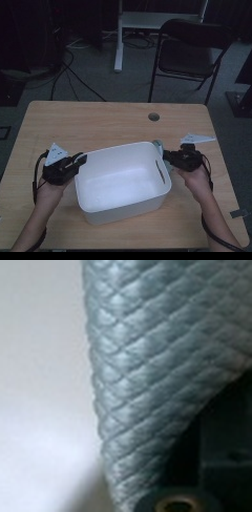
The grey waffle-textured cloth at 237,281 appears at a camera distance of 8.9 centimeters.
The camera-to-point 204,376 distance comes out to 9.2 centimeters.
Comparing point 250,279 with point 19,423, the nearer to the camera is point 250,279.
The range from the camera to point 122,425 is 9.3 centimeters.
